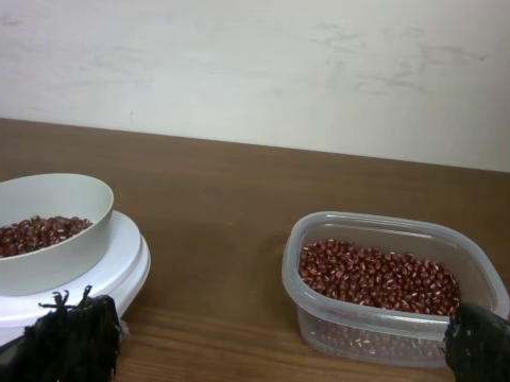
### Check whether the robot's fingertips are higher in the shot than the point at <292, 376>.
Yes.

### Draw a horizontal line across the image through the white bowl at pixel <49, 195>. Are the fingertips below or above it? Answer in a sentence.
In the image, the fingertips are below the white bowl at pixel <49, 195>.

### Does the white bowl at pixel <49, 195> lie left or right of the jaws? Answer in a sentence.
The lateral correction needed for the white bowl at pixel <49, 195> is to the left.

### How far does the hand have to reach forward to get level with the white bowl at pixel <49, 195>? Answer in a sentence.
The white bowl at pixel <49, 195> lies ahead of the gripper tips, along the gripper axis, by 8.3 in.

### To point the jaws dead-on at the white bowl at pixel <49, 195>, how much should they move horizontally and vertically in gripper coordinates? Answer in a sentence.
Aligning the claw with the white bowl at pixel <49, 195> in the gripper's frame takes 8.7 in left and 2.5 in down.

